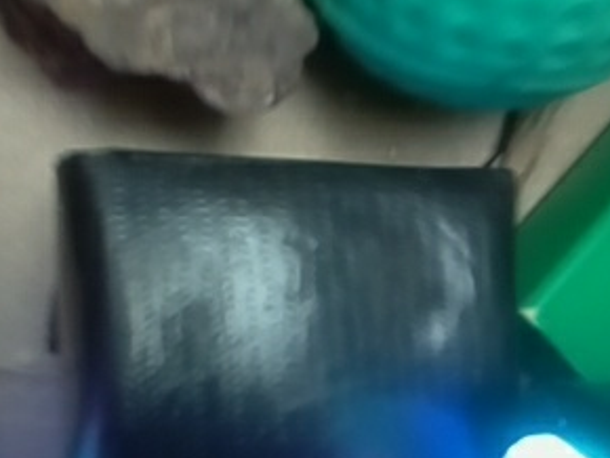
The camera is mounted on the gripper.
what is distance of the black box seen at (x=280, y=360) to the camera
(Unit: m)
0.064 metres
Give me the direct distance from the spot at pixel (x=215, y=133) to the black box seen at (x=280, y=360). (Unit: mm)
30 millimetres
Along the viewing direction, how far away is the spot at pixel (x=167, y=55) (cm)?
6.0 centimetres
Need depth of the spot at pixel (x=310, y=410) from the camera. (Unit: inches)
2.5 inches
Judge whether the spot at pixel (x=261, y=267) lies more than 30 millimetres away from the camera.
yes
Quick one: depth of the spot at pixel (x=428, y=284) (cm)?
6.9 centimetres
